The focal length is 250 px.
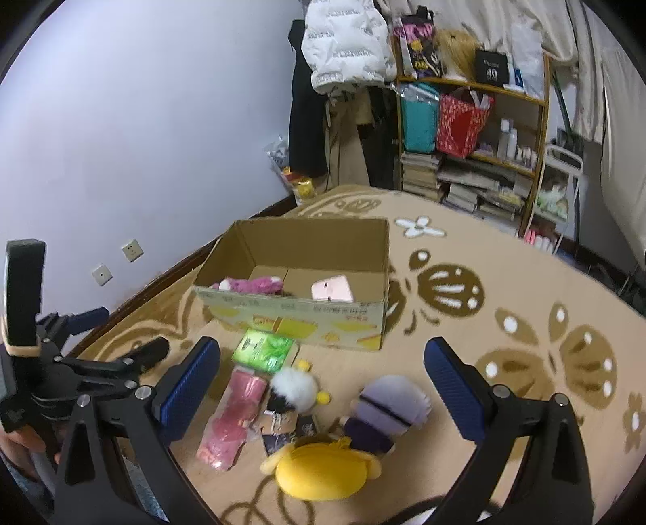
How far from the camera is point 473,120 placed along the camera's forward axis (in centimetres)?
71.1

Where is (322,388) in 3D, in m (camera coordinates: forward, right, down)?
(0.285, 0.000, 0.149)

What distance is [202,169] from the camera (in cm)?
103.0

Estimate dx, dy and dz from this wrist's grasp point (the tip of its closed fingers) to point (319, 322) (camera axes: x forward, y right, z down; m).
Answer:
(0.154, -0.004, 0.026)

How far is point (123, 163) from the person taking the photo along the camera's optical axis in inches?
29.13

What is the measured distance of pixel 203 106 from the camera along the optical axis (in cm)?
87.4

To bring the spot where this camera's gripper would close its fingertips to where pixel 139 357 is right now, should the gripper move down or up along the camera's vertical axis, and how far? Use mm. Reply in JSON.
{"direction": "down", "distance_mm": 27}

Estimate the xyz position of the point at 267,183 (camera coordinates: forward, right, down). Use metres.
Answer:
(1.318, -0.310, -0.478)

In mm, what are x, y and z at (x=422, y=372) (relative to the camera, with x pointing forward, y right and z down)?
(277, 126, 131)

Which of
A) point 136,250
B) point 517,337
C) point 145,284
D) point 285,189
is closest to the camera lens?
point 517,337

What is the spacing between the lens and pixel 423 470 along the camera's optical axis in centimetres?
18.7

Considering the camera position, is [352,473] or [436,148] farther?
[436,148]

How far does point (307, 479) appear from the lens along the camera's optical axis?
0.16m

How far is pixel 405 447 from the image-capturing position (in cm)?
21.3

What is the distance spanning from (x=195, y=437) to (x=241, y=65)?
1.39m

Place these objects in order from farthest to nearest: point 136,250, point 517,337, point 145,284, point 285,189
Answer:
point 285,189 > point 145,284 > point 136,250 > point 517,337

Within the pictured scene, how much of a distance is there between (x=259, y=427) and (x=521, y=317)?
40.8cm

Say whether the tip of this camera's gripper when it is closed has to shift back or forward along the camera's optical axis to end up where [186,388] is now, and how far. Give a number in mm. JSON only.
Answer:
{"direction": "back", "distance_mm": 57}

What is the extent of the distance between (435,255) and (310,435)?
1.171 feet

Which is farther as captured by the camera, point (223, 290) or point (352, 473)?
point (223, 290)

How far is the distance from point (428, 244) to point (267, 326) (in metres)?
0.33

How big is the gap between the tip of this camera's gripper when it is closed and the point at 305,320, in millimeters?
157

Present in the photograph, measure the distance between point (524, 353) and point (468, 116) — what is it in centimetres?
88.8

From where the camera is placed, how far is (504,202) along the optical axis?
2.910 feet

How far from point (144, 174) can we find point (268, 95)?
0.74 metres

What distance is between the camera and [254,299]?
0.27 meters
